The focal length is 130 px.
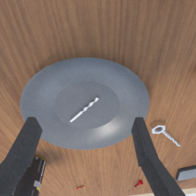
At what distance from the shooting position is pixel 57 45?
0.117 metres

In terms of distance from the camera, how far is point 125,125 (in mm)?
177

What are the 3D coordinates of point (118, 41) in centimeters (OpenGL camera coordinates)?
(1.9, 5.2, -11.9)

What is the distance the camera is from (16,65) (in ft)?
0.414

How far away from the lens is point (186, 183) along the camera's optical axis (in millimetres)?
405

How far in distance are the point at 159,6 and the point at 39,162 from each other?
0.264 meters

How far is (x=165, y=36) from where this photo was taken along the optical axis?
0.394 ft

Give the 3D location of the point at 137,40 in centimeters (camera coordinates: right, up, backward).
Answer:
(3.7, 5.3, -12.0)

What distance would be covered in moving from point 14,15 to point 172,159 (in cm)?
35.5

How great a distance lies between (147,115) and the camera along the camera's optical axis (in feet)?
0.614

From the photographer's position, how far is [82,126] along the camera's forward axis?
0.185 metres

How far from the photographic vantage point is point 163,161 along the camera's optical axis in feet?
0.948

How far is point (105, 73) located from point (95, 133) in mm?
101

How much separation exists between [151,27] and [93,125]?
0.135 meters

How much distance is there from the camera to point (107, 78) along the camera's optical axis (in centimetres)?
13.1

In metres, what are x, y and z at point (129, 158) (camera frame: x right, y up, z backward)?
(0.065, -0.123, -0.266)

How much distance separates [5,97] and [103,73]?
0.115 meters
